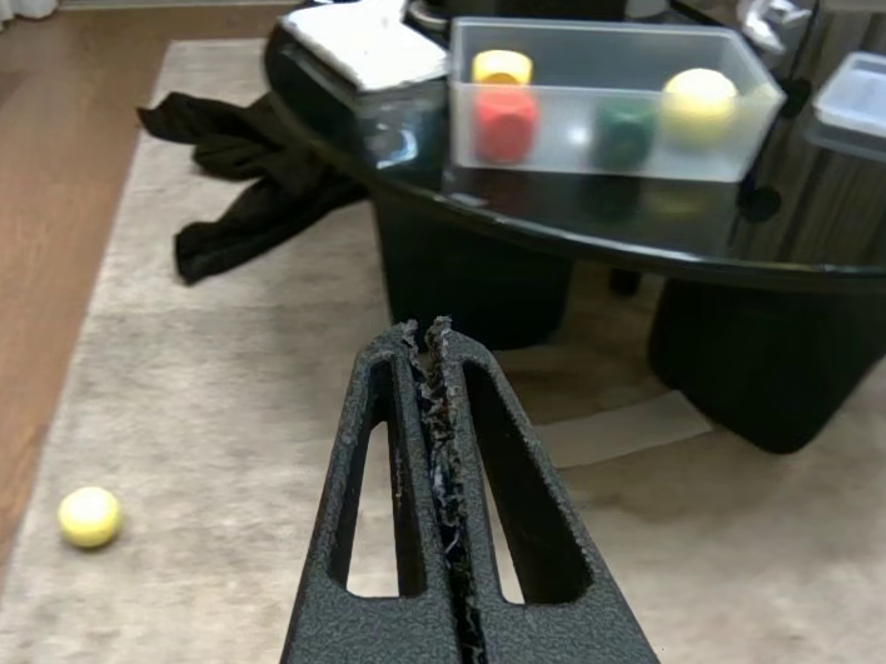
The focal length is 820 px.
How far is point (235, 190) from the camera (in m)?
1.560
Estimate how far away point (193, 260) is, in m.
1.307
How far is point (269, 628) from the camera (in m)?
0.837
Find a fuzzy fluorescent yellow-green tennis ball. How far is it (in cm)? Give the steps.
Location: (88, 509)
Edges: (59, 517), (120, 517)
Span in pixels = 120 - 59 = 61 px
Physical span ≈ 6.5 cm
Distance from the camera = focal length · physical span / span in pixels = 820 · 6.5 / 61 = 87.4 cm
